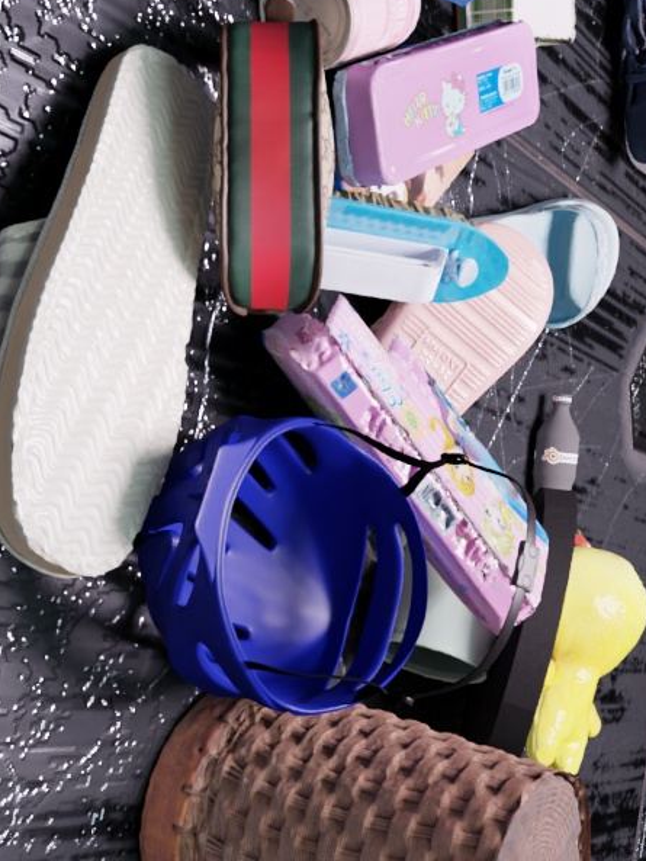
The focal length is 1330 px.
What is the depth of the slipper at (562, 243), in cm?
103.3
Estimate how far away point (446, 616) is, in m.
0.895
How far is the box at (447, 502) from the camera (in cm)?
80.2
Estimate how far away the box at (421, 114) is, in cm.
84.8
